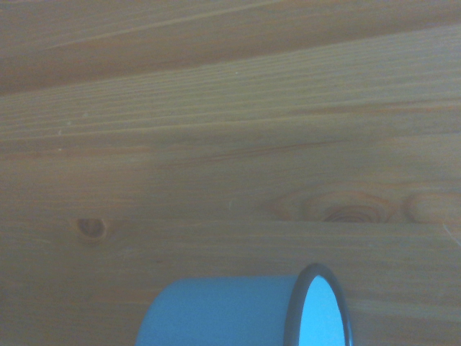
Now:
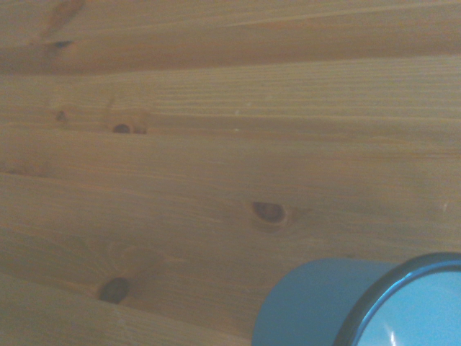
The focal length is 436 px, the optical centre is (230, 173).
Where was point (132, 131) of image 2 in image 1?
out of view
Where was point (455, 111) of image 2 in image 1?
[233, 114]
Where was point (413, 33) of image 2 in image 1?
[197, 43]
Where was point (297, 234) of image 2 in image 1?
[115, 246]
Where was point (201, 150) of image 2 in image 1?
[31, 174]
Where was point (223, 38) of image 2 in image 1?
[44, 62]
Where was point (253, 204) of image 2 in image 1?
[78, 221]
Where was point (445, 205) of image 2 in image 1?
[230, 202]
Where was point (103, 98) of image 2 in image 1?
out of view
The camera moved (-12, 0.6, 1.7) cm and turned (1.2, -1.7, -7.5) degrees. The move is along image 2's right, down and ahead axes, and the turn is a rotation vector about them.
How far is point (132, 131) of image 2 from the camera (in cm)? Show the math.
In image 1: out of view, so can't triangulate
Depth by eye ≈ 35.4 cm
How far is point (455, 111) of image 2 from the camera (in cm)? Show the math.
In image 1: (233, 114)
Lens distortion: small
Without the rotation = (233, 114) rotated by (-1.2, 1.7, 7.5) degrees = (253, 125)
Parallax in x = 253 - 455 = -202 px
Pixels from centre = 253 - 230 = 23 px
Depth = (focal length × move right - pixels from centre × move ahead) / parallax = (436 × (-12) - 23 × 1.7) / (-202) = (-5232 - 39.1) / (-202) = -5271.1 / (-202) = 26.1 cm
